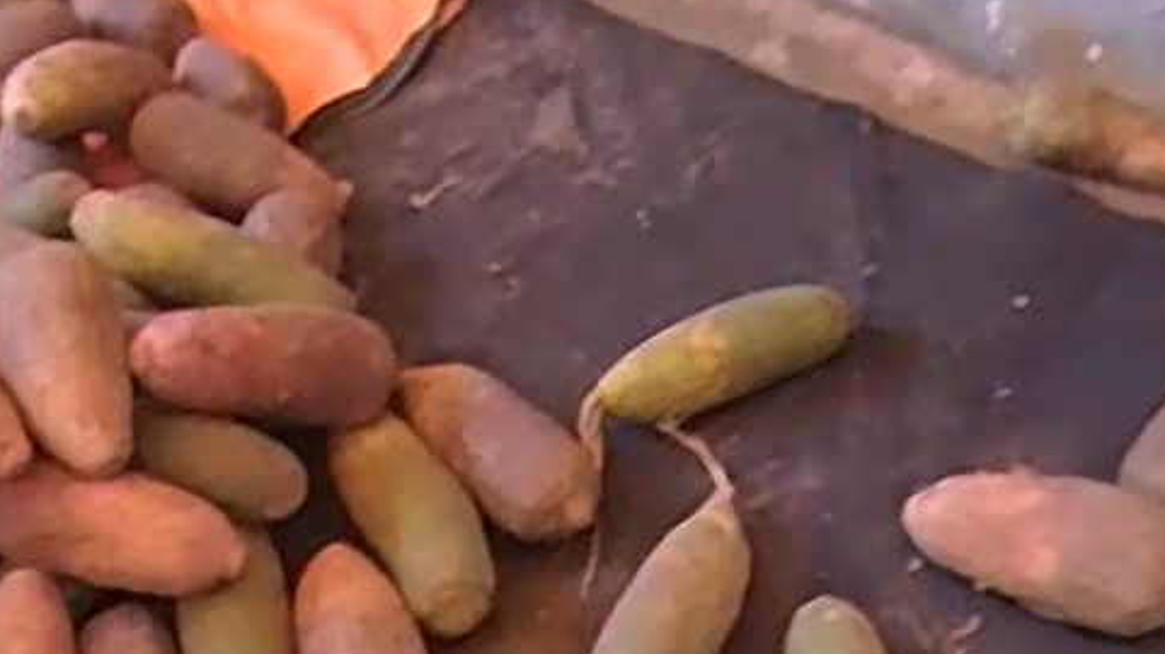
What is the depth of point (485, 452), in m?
0.909
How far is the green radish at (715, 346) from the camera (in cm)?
99.0
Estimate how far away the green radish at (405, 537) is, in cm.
90.7
